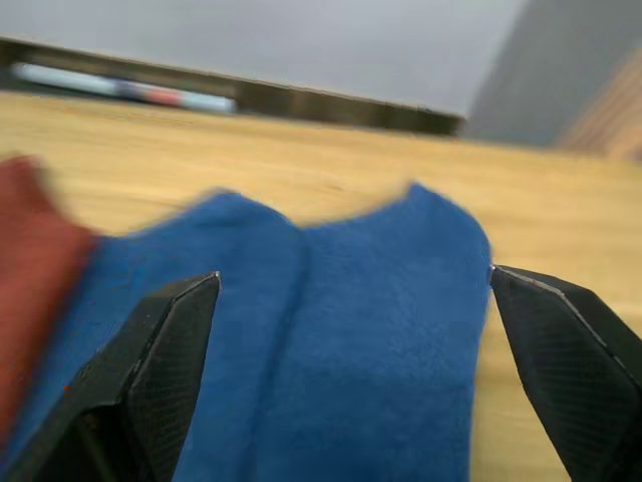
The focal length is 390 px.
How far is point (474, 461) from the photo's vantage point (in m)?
0.147

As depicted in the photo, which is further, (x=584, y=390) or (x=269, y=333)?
(x=269, y=333)

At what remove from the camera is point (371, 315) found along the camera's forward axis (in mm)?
182

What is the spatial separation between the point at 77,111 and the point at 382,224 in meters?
0.204

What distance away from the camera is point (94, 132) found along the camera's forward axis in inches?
9.31

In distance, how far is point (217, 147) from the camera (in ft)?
0.768

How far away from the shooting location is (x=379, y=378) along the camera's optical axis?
0.165m

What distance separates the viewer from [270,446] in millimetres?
148

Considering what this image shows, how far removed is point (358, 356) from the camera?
0.557ft

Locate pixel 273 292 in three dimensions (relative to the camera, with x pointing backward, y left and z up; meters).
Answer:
(-0.182, 0.022, -0.025)

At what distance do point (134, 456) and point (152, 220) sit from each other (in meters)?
0.160

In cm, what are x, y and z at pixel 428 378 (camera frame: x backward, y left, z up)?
(-16.5, -4.5, -5.9)

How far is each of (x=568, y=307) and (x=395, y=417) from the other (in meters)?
0.103

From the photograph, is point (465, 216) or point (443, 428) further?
point (465, 216)

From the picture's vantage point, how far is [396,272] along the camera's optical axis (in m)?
0.196

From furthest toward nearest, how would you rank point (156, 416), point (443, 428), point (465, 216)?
point (465, 216), point (443, 428), point (156, 416)

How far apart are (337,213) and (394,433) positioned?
0.109 metres

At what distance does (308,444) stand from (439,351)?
2.68 inches

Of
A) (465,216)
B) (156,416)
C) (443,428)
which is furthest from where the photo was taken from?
(465,216)

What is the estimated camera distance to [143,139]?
235mm

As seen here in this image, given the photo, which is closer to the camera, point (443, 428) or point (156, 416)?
point (156, 416)

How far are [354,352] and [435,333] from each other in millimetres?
39

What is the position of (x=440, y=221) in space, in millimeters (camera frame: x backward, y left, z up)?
(-211, -64, 9)
